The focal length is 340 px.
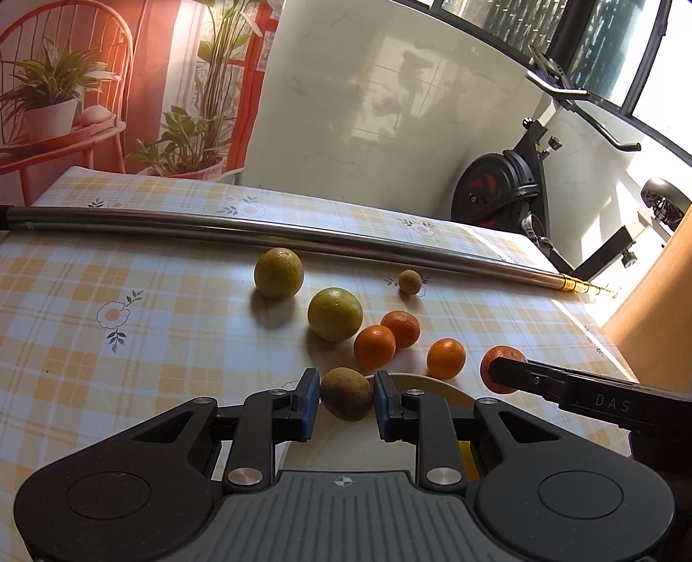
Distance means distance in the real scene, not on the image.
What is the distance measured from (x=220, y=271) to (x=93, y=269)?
13.4cm

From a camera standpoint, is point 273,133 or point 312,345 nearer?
point 312,345

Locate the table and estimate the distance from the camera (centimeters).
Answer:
(124,353), 21.6 centimeters

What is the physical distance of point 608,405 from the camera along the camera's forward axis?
0.414 ft

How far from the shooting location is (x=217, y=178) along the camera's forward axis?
1.071m

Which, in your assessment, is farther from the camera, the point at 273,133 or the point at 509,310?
the point at 273,133

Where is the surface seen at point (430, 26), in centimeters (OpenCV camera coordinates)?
(34.7, -105.5, 106.7)

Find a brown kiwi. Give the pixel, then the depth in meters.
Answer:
(346,393), 0.131 meters

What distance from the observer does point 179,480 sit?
5.3 cm

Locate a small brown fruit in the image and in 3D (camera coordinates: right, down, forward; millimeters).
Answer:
(410, 281), at (72, 0, 371)

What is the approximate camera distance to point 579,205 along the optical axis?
1120 millimetres

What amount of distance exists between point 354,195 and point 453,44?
0.863 m

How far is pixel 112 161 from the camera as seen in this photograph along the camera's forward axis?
0.688 m

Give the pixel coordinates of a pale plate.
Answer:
(422, 382)

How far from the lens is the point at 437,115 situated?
136.3 cm

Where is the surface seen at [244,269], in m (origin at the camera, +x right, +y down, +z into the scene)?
(-0.103, -0.013, 0.330)

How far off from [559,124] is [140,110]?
62.71 inches

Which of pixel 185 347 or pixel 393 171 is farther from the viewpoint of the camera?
pixel 393 171

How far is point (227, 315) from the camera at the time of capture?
0.280 meters

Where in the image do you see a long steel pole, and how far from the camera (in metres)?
(260, 232), 0.349 metres

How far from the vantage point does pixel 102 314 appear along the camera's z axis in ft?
0.760

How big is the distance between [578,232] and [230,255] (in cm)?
133.6
